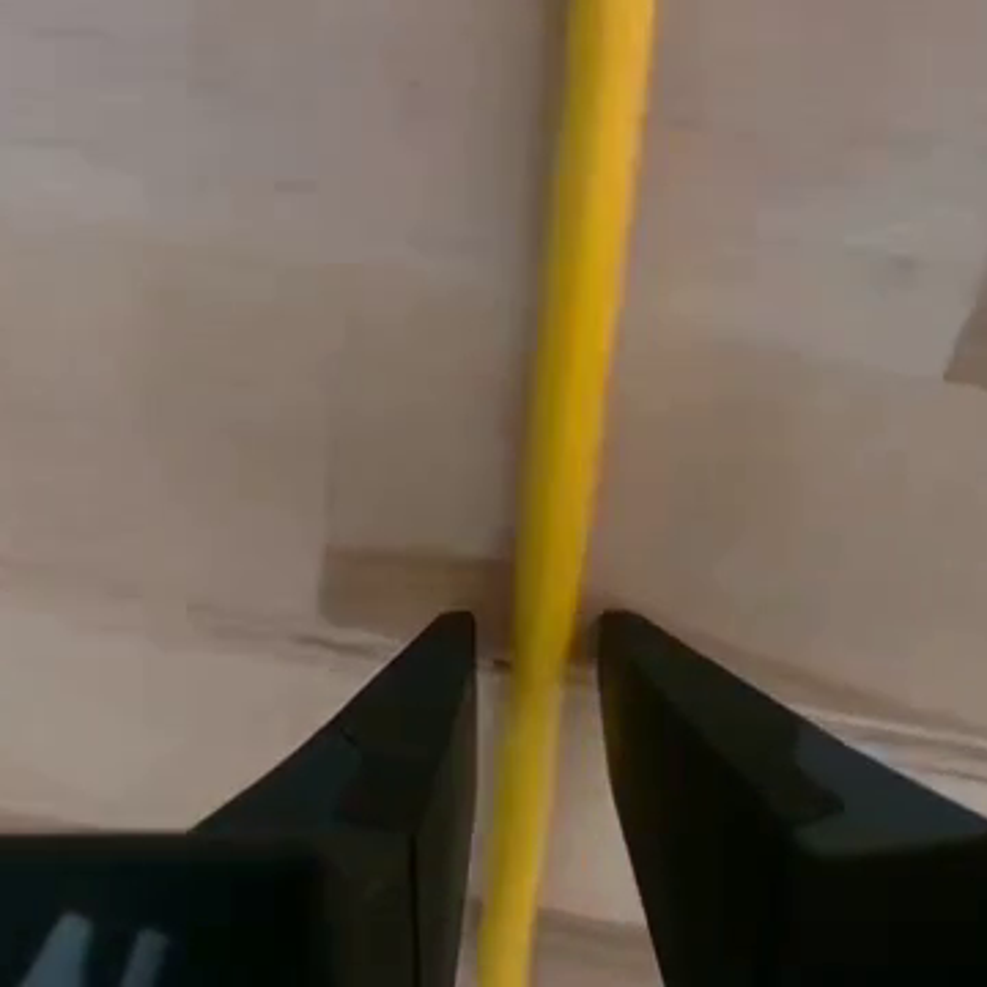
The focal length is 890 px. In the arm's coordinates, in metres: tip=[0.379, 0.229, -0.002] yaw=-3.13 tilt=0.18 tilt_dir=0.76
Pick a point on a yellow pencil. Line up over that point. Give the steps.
Yellow pencil: at (593, 165)
Spot straight below the gripper: (552, 647)
Offset right in the picture ≈ 0.002 m
Offset up in the picture ≈ 0.055 m
Picture right, in the arm's axes = (cos(yaw), sin(yaw)) = (cos(-3.13), sin(-3.13)) = (-1.000, -0.012)
Picture up, in the arm's axes = (-sin(yaw), cos(yaw)) = (0.012, -1.000)
Move = offset right · picture right + offset up · picture up = 0.002 · (-1.000, -0.012) + 0.055 · (0.012, -1.000) = (-0.001, -0.055) m
Goal = tip + move = (0.379, 0.229) + (-0.001, -0.055) = (0.378, 0.174) m
Length of the move = √((-0.001)² + (-0.055)²) = 0.055 m
Already lined up (within 0.02 m)? 0.055 ≥ 0.02, so no
